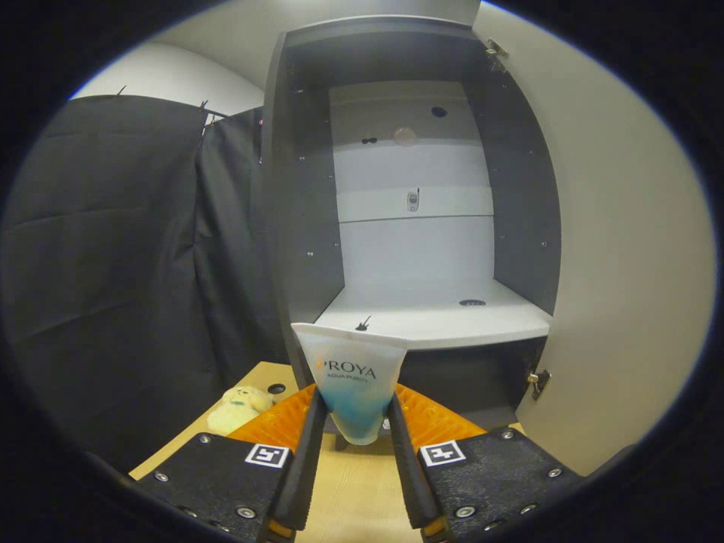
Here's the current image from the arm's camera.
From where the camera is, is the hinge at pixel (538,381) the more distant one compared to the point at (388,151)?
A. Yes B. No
B

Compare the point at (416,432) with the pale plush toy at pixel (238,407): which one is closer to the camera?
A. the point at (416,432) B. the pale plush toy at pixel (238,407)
A

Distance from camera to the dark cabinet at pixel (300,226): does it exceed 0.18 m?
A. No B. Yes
B

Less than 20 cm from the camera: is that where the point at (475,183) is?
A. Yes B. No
B

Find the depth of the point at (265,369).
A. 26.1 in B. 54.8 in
A

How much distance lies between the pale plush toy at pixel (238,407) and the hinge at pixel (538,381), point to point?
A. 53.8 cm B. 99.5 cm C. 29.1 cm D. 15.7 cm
A

